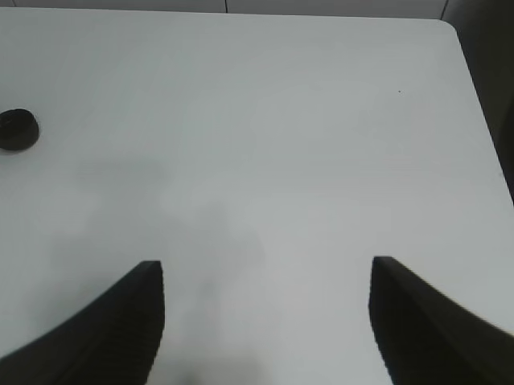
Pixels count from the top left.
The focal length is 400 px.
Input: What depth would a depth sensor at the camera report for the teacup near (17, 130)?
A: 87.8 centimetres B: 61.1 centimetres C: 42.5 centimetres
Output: C: 42.5 centimetres
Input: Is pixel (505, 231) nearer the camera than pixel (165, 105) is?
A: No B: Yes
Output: B: Yes
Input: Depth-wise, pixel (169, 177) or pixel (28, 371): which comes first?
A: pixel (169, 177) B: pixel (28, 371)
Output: B: pixel (28, 371)
